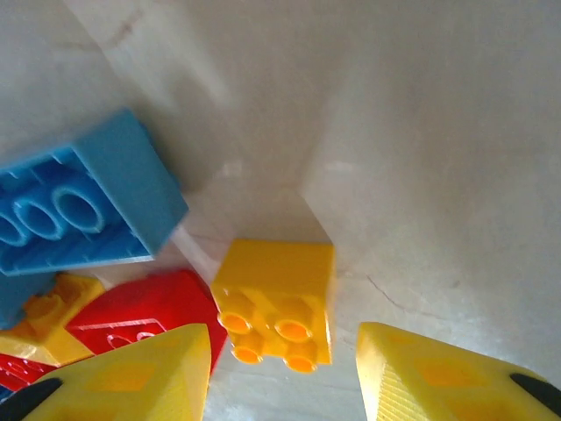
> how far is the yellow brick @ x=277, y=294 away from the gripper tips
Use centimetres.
1.5 centimetres
